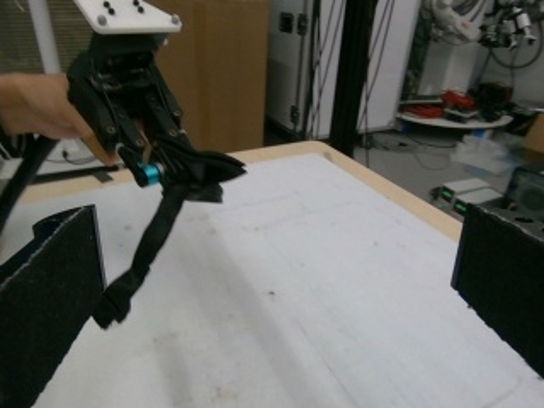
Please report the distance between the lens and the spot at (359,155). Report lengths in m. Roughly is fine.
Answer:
approximately 2.4 meters
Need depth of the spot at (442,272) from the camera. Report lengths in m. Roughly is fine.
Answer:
approximately 0.4 meters
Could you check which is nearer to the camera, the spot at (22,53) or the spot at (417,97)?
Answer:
the spot at (22,53)
